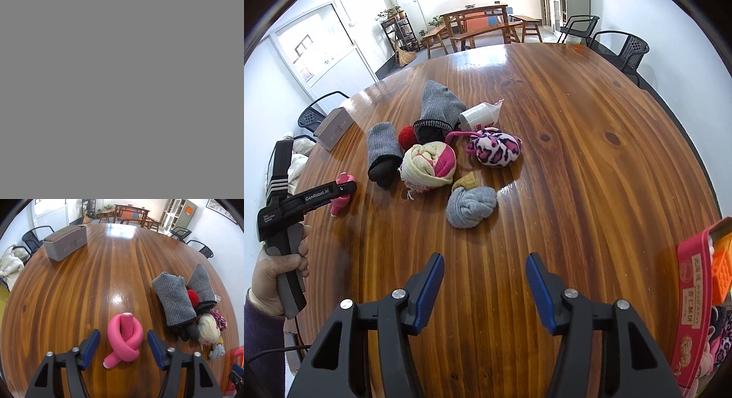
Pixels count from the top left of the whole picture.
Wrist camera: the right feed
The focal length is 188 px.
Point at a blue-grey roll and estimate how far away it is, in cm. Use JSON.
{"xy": [471, 207], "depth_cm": 17.7}
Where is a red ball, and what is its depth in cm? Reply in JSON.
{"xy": [407, 136], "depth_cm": 23.8}
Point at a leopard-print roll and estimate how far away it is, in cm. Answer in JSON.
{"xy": [497, 147], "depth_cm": 19.0}
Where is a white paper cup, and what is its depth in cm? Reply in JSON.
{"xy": [479, 116], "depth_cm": 22.8}
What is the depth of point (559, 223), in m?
0.187
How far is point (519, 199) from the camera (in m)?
0.207
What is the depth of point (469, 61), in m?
0.391
